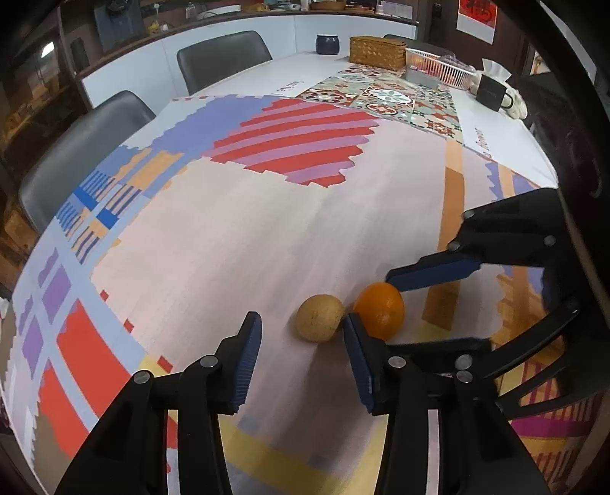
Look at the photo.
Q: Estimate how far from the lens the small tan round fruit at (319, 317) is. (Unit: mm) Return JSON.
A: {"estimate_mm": 121}
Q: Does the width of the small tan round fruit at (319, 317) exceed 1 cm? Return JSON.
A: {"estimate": true}
